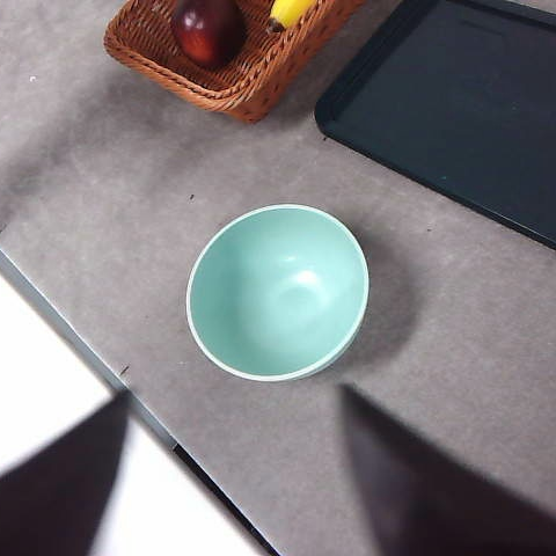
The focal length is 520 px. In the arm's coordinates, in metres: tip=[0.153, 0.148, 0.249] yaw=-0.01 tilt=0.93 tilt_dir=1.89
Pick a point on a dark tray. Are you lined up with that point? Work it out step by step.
Dark tray: pixel (467, 95)
Where the gripper would land if lowered vertically: (383, 496)
Gap right in the picture: about 0.096 m
Gap up in the picture: about 0.273 m
Picture right, in the arm's axes = (cos(yaw), sin(yaw)) = (cos(-0.01), sin(-0.01)) = (1.000, -0.010)
Picture up, in the arm's axes = (-sin(yaw), cos(yaw)) = (0.010, 1.000)
Move = gap right * picture right + gap up * picture up = 0.096 * (1.000, -0.010) + 0.273 * (0.010, 1.000) = (0.099, 0.272) m
New position = tip + move = (0.153, 0.148) + (0.099, 0.272) = (0.252, 0.420) m
Length of the move = sqrt(0.099^2 + 0.272^2) = 0.289 m
Lined up (within 0.02 m)? 0.289 >= 0.02, so no
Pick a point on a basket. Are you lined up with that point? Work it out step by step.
Basket: pixel (242, 89)
Where the gripper would land if lowered vertically: (383, 496)
Gap right in the picture: about -0.060 m
Gap up in the picture: about 0.280 m
Picture right, in the arm's axes = (cos(yaw), sin(yaw)) = (cos(-0.01), sin(-0.01)) = (1.000, -0.010)
Picture up, in the arm's axes = (-sin(yaw), cos(yaw)) = (0.010, 1.000)
Move = gap right * picture right + gap up * picture up = -0.060 * (1.000, -0.010) + 0.280 * (0.010, 1.000) = (-0.057, 0.281) m
New position = tip + move = (0.153, 0.148) + (-0.057, 0.281) = (0.096, 0.429) m
Length of the move = sqrt((-0.057)^2 + 0.281^2) = 0.287 m
Lined up (within 0.02 m)? 0.287 >= 0.02, so no
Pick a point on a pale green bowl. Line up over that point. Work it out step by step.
Pale green bowl: pixel (278, 283)
Where the gripper would land if lowered vertically: (383, 496)
Gap right in the picture: about -0.055 m
Gap up in the picture: about 0.144 m
Picture right, in the arm's axes = (cos(yaw), sin(yaw)) = (cos(-0.01), sin(-0.01)) = (1.000, -0.010)
Picture up, in the arm's axes = (-sin(yaw), cos(yaw)) = (0.010, 1.000)
Move = gap right * picture right + gap up * picture up = -0.055 * (1.000, -0.010) + 0.144 * (0.010, 1.000) = (-0.054, 0.145) m
New position = tip + move = (0.153, 0.148) + (-0.054, 0.145) = (0.099, 0.293) m
Length of the move = sqrt((-0.054)^2 + 0.145^2) = 0.155 m
Lined up before the move (within 0.02 m)? 0.155 >= 0.02, so no
